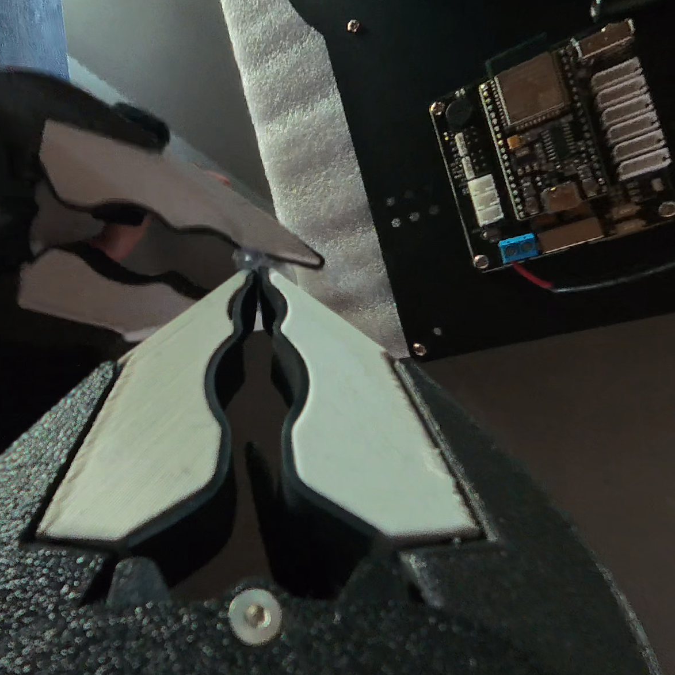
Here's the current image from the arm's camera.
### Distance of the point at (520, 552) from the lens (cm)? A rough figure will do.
7 centimeters

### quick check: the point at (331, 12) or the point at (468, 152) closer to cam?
The point at (468, 152)

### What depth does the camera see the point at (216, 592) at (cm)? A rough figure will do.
27 centimeters

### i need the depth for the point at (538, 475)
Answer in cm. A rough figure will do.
21 centimeters

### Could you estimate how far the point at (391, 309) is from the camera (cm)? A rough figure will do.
22 centimeters

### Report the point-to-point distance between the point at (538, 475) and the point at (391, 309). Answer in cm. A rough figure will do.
9 centimeters

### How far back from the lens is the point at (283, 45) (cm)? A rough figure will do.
23 centimeters

